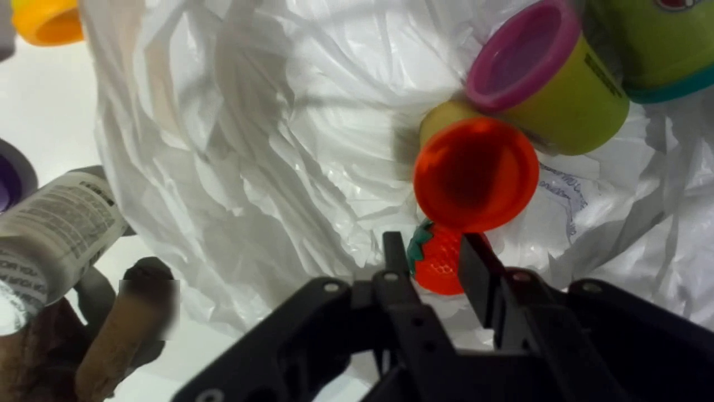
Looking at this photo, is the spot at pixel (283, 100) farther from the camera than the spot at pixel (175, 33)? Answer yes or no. Yes
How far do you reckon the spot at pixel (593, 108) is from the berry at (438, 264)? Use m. About 0.097 metres
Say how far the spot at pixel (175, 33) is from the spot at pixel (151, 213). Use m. About 0.072 metres
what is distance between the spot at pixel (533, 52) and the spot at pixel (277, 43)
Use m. About 0.112 metres
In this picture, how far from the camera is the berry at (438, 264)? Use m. About 0.203 metres
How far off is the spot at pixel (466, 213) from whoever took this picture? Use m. About 0.177 metres
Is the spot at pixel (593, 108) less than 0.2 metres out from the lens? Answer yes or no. Yes
